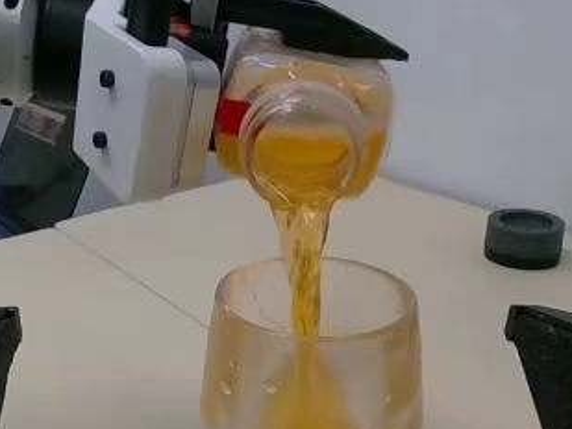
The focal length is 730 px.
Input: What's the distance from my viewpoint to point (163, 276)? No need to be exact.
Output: ~25 in
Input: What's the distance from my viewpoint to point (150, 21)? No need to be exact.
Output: ~9 in
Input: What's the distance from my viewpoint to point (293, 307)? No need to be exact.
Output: ~9 in
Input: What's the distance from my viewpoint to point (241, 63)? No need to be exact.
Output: ~9 in
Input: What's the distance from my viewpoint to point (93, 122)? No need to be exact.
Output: ~9 in
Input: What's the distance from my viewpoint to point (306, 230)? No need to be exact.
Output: ~9 in
